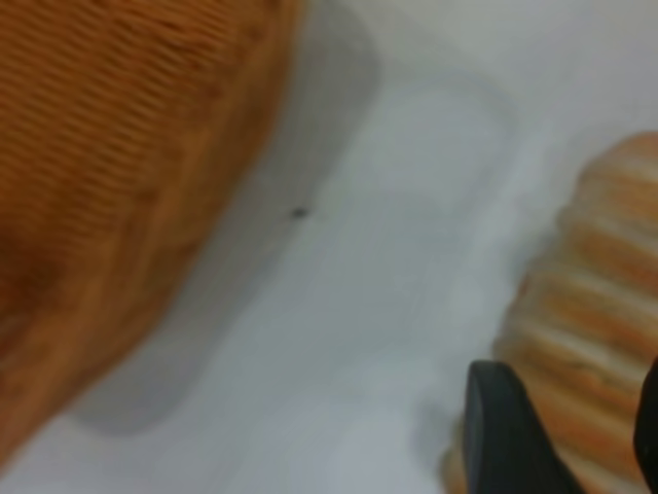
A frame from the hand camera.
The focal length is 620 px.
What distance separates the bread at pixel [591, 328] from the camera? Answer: 19.0 centimetres from the camera.
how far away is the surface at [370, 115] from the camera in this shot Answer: Roughly 26.2 centimetres from the viewpoint.
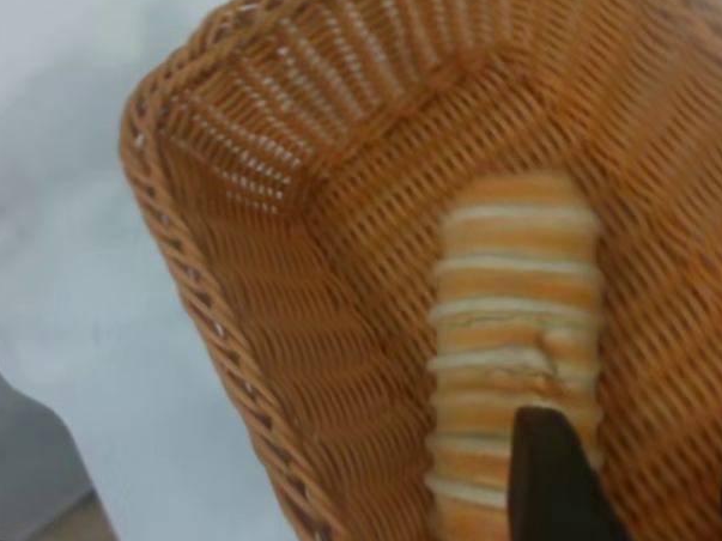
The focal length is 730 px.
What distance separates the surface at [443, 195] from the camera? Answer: 32.5 centimetres from the camera.
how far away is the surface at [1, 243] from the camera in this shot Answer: Roughly 42.6 centimetres from the viewpoint.
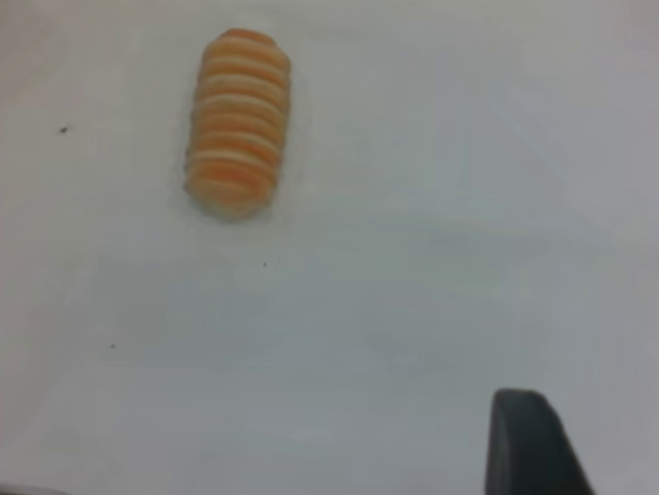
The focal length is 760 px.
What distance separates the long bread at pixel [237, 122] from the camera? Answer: 49.2 centimetres from the camera.
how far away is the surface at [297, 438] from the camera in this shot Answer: Roughly 42.9 centimetres from the viewpoint.
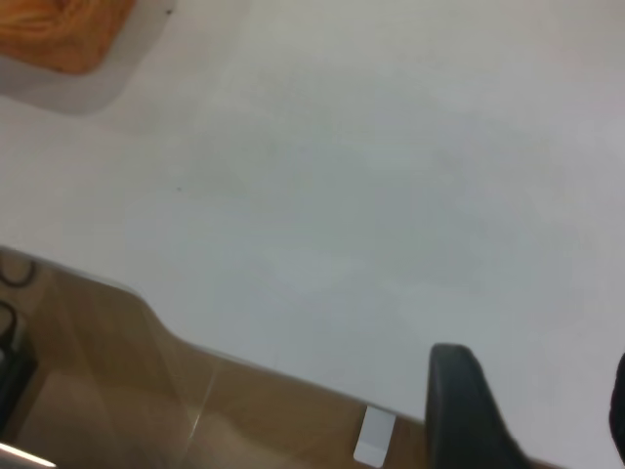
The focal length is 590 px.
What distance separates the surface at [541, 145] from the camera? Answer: 50.1 centimetres from the camera.
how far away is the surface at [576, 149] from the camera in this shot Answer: Roughly 50.2 centimetres from the viewpoint.
